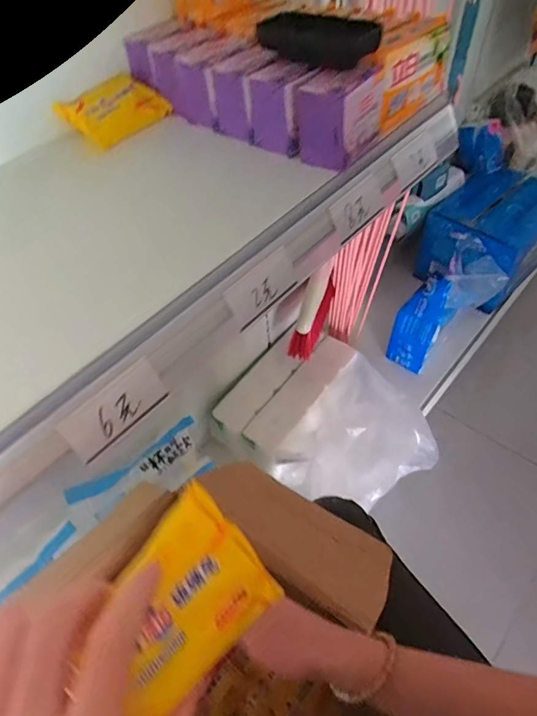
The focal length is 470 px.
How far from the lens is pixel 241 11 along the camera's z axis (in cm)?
54.7

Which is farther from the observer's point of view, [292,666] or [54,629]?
[292,666]

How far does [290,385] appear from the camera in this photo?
1.118m

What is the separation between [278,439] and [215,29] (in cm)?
75.1

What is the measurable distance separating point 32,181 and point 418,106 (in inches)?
16.07

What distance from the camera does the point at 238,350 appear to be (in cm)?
106.7

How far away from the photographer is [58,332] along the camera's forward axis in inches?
20.59

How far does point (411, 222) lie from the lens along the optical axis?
1.344 meters

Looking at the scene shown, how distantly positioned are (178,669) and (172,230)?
431mm

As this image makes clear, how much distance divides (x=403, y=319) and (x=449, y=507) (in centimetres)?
68.8

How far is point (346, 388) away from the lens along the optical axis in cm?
109.1

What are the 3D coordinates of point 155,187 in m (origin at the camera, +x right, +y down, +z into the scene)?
(-0.123, -0.185, 0.508)

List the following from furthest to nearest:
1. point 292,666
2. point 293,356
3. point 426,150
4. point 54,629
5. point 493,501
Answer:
point 493,501 > point 293,356 > point 426,150 > point 292,666 > point 54,629

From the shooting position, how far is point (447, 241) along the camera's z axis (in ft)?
4.381

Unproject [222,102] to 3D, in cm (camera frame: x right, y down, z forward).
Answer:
(-4.5, -25.5, 46.5)

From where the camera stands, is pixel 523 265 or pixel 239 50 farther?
pixel 523 265

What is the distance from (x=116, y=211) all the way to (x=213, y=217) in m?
0.107

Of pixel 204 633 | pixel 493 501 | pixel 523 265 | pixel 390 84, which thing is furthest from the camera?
pixel 493 501

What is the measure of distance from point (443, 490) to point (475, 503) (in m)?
0.097

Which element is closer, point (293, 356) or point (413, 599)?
point (413, 599)

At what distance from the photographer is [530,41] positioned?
1329 mm

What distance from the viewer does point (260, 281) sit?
0.365 m

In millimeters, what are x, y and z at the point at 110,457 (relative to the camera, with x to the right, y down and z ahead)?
(-290, 182, 859)
